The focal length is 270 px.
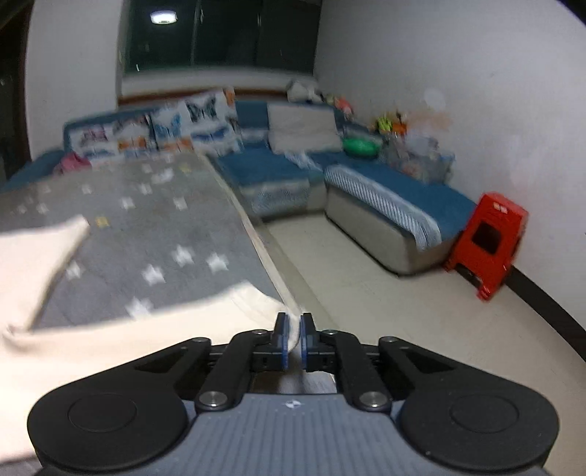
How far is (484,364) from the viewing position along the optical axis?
2.978 ft

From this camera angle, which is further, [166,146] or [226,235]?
[166,146]

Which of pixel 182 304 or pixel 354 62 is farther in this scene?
pixel 354 62

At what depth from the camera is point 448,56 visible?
1303 millimetres

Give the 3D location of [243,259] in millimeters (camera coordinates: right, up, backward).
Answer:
(-51, -6, -271)

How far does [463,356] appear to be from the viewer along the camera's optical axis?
948mm

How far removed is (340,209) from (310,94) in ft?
3.959

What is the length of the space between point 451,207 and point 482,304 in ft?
1.880

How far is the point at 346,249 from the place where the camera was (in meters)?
1.527

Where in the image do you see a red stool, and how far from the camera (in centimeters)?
(487, 245), 119.4 centimeters

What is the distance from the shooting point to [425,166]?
5.118 feet

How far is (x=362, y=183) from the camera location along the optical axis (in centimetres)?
143.5

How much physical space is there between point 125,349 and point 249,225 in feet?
0.699

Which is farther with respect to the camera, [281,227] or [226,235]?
[281,227]

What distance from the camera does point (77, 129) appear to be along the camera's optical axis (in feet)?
4.146

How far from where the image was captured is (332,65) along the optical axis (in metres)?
2.361

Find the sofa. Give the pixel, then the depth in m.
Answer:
[385, 198], 1.314 m

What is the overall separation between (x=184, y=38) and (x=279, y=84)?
1.112 m

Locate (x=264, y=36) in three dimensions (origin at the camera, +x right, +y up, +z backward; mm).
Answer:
(-304, 2307, -2193)
